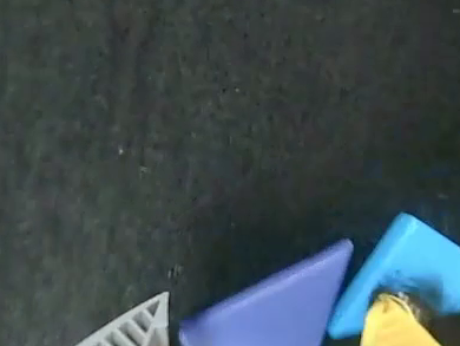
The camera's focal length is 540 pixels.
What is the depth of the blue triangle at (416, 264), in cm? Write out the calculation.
Actual size ≈ 2.2 cm
Edge pixels: (406, 214), (425, 305)
Size in pixels = √((425 − 406)² + (305 − 214)²) = 93 px
Depth = focal length × actual size ÷ size in pixels = 540 × 2.2 ÷ 93 = 12.8 cm
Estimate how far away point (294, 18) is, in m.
0.125
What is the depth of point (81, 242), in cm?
13.3
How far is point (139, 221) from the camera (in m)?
0.132
